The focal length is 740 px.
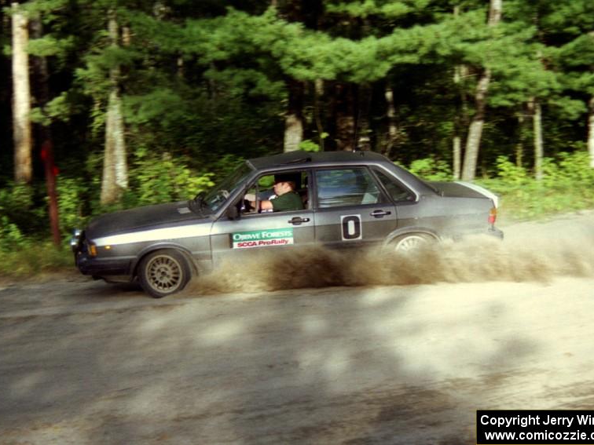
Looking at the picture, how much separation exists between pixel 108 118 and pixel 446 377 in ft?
42.7

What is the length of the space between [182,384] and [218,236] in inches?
106

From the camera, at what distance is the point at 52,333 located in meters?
7.71

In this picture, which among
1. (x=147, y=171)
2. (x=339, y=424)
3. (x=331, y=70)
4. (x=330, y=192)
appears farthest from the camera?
(x=147, y=171)

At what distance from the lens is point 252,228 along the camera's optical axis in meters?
8.58

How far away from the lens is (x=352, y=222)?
8696 mm

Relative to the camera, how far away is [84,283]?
9.82m

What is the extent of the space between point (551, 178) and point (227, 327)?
9.75 m

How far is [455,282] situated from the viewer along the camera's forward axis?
859 cm

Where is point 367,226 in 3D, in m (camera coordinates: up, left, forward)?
(-0.05, -0.82, 8.71)

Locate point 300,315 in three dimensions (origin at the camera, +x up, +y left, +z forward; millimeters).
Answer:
(-965, -37, 7739)

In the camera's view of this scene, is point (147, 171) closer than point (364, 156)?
No

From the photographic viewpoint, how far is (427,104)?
18.2 meters

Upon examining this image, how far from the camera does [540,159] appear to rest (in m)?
16.2

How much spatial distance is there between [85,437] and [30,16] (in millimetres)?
11954

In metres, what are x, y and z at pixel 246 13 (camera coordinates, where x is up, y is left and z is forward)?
(3.74, 0.91, 13.30)

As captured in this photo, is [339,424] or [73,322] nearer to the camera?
[339,424]

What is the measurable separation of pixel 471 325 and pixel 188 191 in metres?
9.14

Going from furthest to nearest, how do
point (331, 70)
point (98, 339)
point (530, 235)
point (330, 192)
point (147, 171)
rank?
point (147, 171) > point (331, 70) > point (530, 235) > point (330, 192) > point (98, 339)

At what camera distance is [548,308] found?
7.60 m

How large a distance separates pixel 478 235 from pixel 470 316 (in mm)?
1681

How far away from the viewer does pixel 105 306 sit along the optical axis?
8.54 m

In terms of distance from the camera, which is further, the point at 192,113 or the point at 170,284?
the point at 192,113
